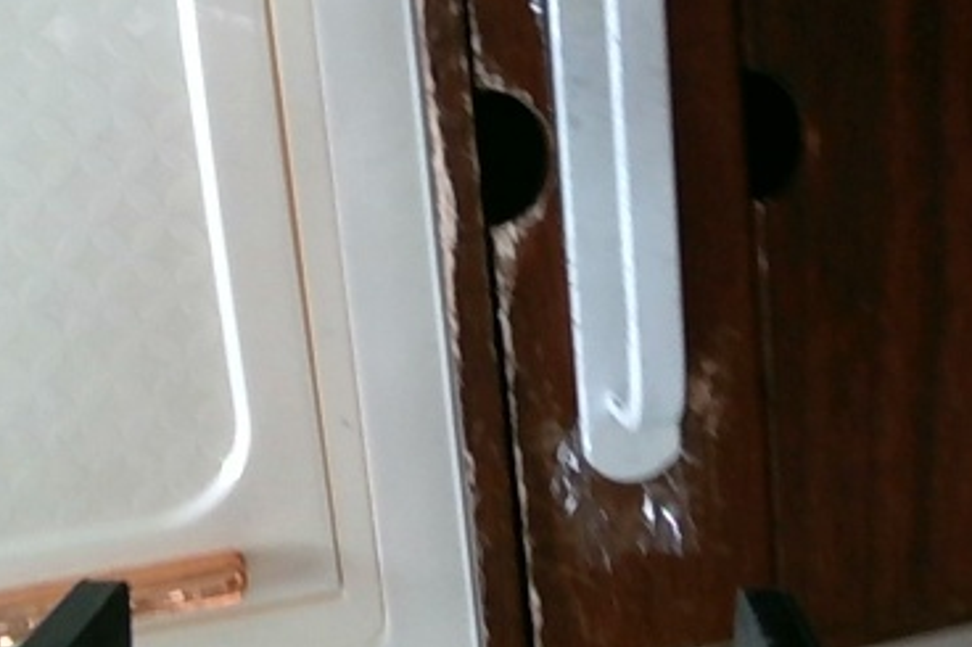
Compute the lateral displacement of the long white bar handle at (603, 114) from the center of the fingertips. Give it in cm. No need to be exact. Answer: right 4
